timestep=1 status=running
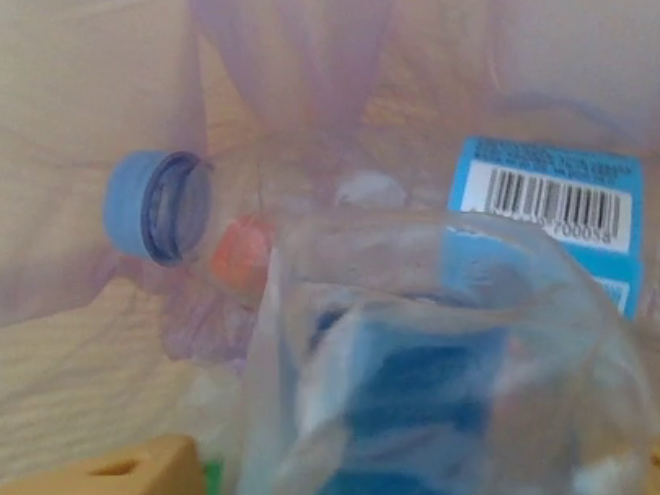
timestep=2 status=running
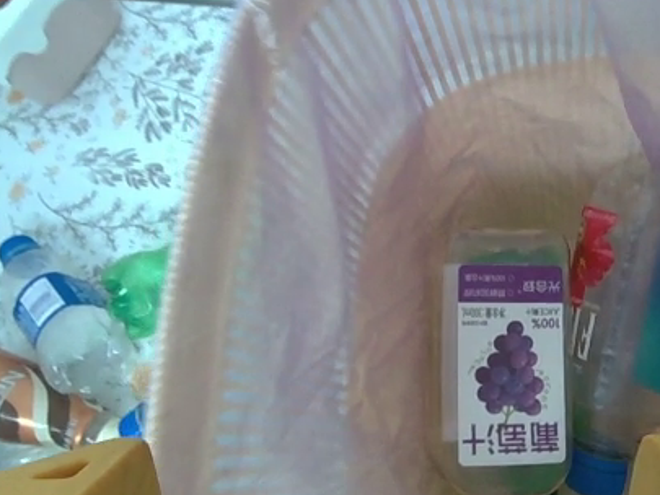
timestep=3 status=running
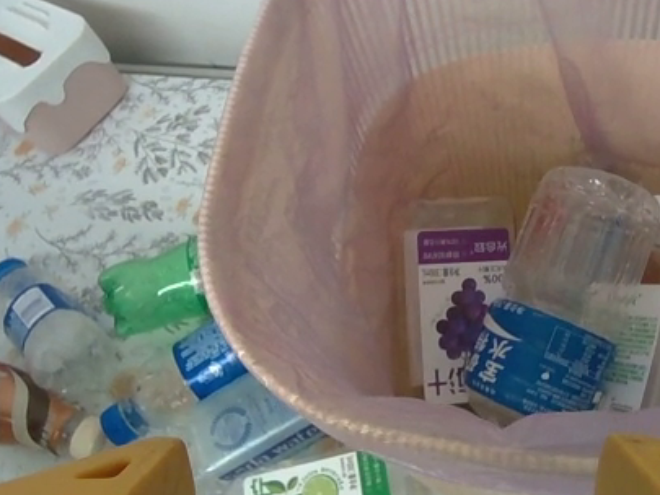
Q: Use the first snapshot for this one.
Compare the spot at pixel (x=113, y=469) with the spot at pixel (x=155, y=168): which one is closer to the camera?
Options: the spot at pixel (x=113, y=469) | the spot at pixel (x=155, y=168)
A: the spot at pixel (x=113, y=469)
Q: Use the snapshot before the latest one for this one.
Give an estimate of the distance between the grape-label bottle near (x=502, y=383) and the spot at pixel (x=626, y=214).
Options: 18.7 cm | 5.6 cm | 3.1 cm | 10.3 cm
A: 10.3 cm
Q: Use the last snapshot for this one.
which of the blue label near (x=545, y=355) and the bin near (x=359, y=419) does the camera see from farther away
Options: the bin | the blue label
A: the blue label
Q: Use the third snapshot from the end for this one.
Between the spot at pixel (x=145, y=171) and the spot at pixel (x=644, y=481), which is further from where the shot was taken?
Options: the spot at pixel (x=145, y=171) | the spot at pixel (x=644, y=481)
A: the spot at pixel (x=145, y=171)
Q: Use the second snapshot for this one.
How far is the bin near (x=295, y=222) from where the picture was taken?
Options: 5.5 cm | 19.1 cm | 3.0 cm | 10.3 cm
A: 19.1 cm
